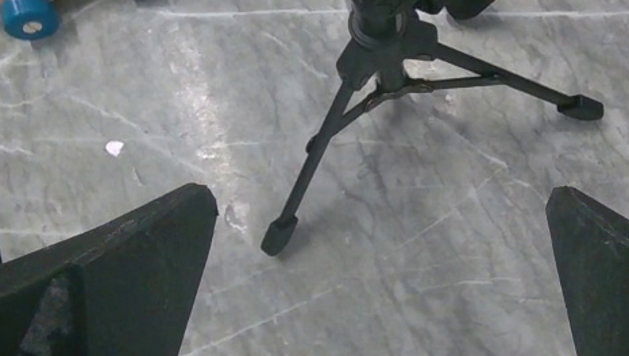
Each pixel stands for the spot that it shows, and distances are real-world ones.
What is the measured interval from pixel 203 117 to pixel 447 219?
142 millimetres

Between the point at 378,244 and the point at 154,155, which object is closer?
the point at 378,244

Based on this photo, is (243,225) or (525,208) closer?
(525,208)

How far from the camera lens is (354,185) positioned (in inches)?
11.90

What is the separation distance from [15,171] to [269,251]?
0.504 ft

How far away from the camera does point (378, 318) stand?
11.36 inches

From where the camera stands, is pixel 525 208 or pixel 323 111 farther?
pixel 323 111

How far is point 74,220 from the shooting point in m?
0.33

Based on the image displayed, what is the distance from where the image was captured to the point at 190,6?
341 millimetres

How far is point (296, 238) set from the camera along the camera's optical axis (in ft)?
1.00

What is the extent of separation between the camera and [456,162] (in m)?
0.29

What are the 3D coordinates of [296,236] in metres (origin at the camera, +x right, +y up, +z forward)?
(-0.008, -0.029, 0.305)

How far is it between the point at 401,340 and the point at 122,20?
0.24 meters

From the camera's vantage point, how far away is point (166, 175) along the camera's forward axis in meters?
0.33

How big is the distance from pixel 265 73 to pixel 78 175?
11.4 centimetres

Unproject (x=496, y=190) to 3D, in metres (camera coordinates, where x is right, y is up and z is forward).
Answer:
(0.091, -0.007, 0.286)

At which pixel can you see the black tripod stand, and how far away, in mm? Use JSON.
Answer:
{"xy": [375, 11], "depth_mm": 154}

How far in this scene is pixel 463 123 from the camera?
295 mm
